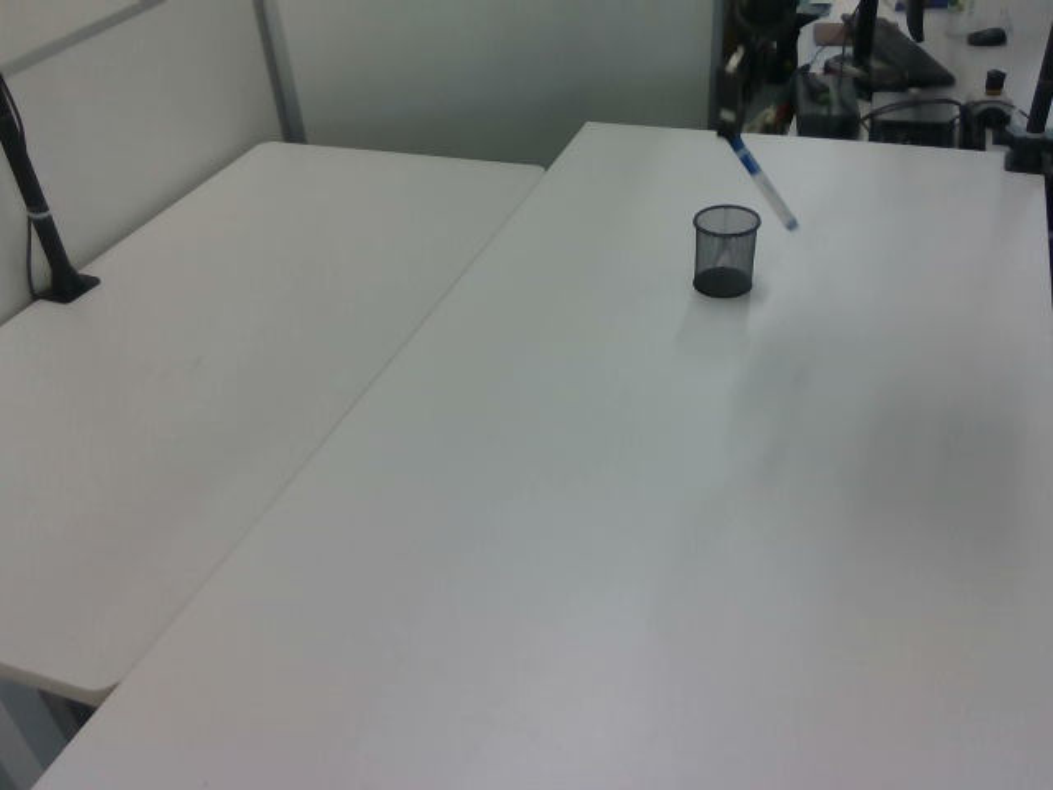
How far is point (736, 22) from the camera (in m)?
1.090
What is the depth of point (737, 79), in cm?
109.2
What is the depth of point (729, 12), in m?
1.097
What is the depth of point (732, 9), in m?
1.090
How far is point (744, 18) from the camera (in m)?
1.081
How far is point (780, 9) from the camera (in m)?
1.067
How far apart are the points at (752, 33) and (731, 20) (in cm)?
3.0
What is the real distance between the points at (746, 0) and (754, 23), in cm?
2.5
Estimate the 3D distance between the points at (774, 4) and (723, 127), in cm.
15.4
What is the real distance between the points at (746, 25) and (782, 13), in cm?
3.9
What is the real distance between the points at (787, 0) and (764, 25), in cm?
3.3
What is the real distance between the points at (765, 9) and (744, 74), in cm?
7.7
